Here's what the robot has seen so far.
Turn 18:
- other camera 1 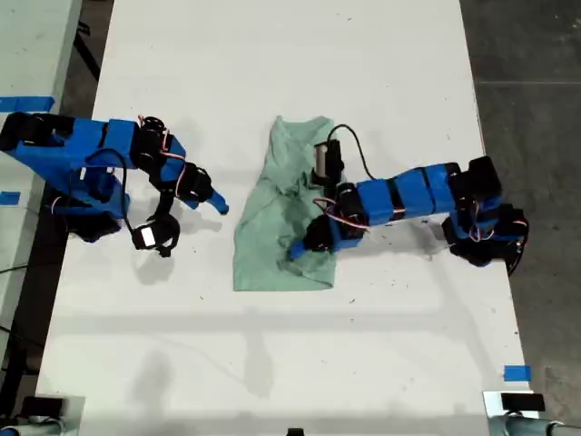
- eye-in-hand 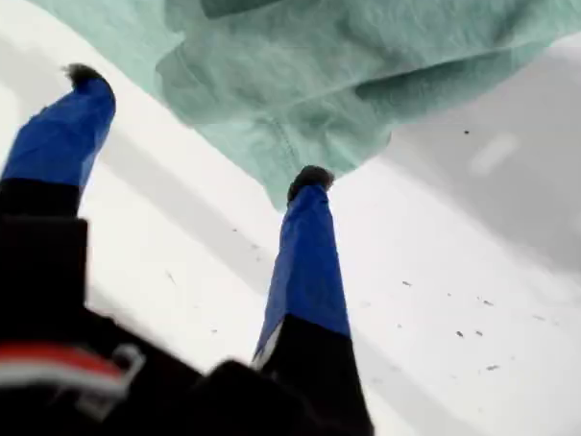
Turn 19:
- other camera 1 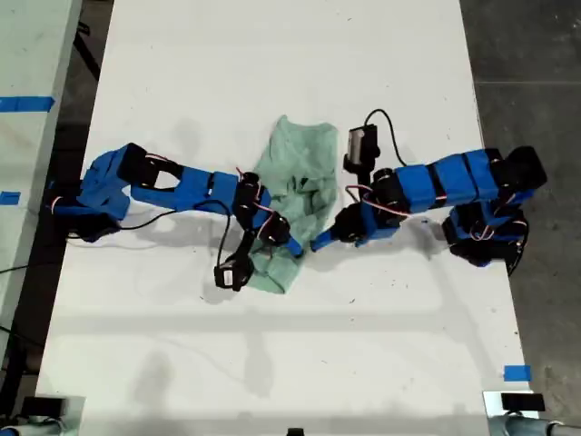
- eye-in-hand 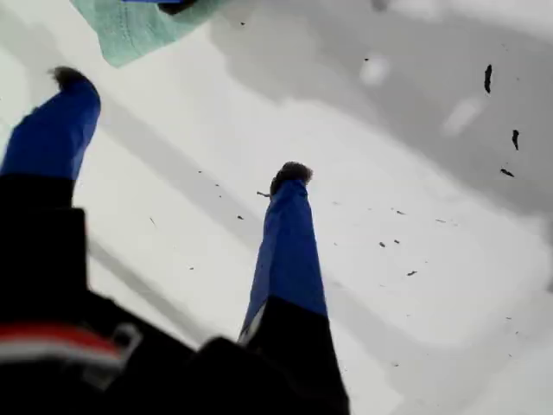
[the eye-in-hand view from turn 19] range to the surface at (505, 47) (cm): 15.6
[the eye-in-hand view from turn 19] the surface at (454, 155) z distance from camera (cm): 19.0
